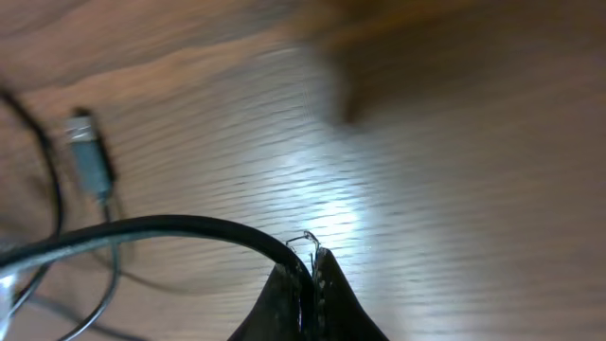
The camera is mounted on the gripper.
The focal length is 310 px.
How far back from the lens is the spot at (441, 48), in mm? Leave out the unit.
113
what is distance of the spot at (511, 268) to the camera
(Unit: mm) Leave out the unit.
148
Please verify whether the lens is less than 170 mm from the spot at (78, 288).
no
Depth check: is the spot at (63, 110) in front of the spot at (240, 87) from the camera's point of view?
no
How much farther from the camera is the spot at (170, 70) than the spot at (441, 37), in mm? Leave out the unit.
23
